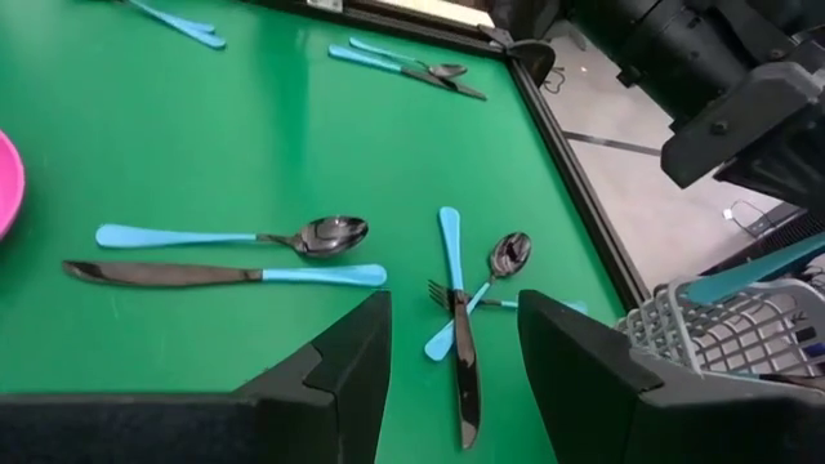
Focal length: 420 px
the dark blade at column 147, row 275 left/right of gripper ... left
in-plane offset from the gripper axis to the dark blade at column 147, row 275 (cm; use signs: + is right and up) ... [-20.3, -7.7]
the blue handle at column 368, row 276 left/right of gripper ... left
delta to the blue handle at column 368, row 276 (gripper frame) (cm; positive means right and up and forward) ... [-5.1, -10.4, 22.5]
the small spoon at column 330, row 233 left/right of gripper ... left
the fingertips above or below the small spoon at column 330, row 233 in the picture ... below
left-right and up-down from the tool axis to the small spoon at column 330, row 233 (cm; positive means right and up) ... [-8.2, -6.8]
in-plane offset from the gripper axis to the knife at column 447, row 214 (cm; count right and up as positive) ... [2.3, -7.8]
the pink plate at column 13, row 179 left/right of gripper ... left
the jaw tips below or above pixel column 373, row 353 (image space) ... above
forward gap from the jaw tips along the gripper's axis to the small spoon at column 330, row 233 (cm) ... 23.2
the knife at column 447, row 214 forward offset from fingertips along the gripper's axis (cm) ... 31.5
